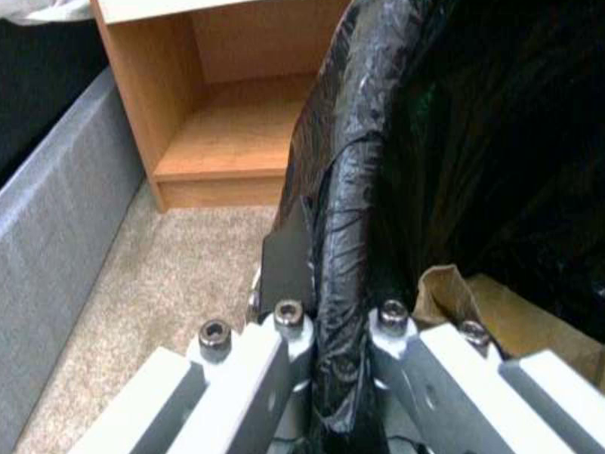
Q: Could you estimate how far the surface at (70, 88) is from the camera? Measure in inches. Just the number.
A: 24.4
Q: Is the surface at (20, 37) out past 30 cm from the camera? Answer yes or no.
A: yes
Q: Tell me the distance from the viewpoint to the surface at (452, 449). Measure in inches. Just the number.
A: 3.0
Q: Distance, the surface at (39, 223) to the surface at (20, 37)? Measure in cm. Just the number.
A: 21.3
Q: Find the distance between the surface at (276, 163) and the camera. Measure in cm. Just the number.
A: 65.6
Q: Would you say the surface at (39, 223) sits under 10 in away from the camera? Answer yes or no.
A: no
